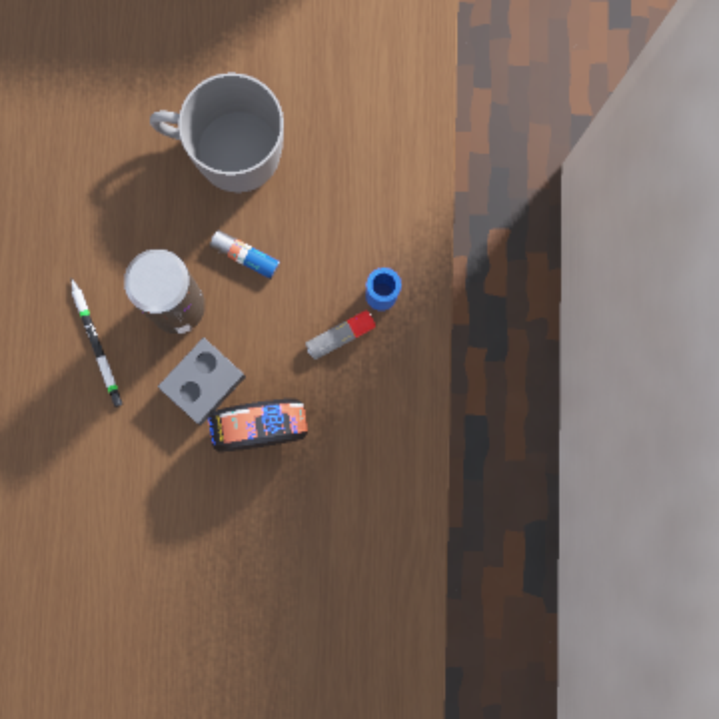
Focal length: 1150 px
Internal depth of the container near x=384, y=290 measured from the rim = 48 mm
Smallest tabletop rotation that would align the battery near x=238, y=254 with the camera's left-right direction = 28 degrees
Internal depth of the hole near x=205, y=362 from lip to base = 8 mm
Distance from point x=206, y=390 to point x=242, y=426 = 75 mm
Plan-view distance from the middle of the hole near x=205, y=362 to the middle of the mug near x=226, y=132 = 207 mm
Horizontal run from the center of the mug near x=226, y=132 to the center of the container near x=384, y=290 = 193 mm
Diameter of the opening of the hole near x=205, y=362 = 20 mm
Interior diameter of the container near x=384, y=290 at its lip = 21 mm
